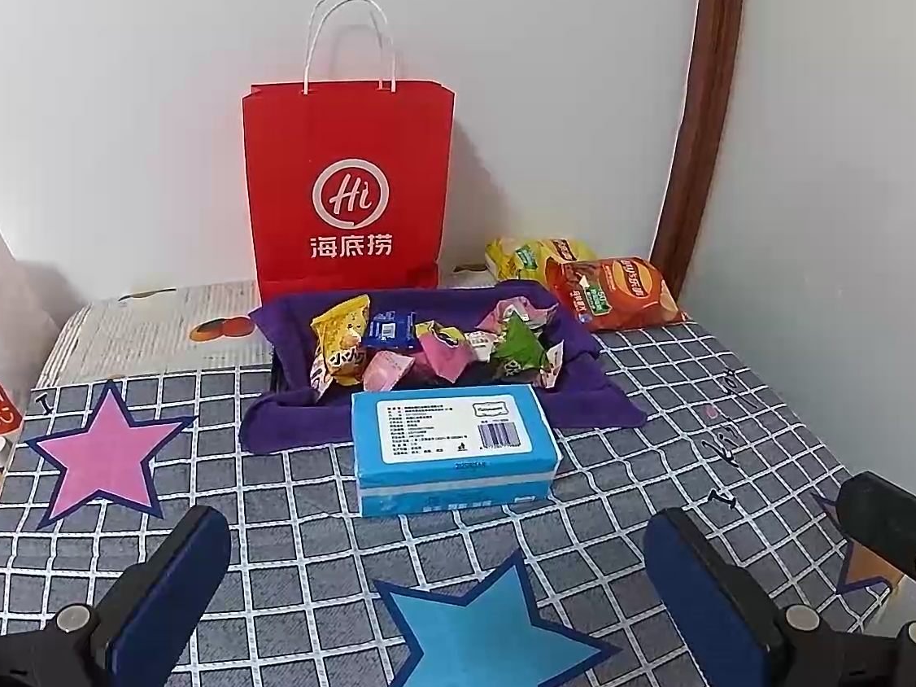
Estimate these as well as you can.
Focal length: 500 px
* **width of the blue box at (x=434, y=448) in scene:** 9.9 cm
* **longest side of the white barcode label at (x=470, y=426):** 11.3 cm
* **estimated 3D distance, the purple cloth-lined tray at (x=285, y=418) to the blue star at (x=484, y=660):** 25.4 cm
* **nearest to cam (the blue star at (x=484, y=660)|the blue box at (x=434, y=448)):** the blue star
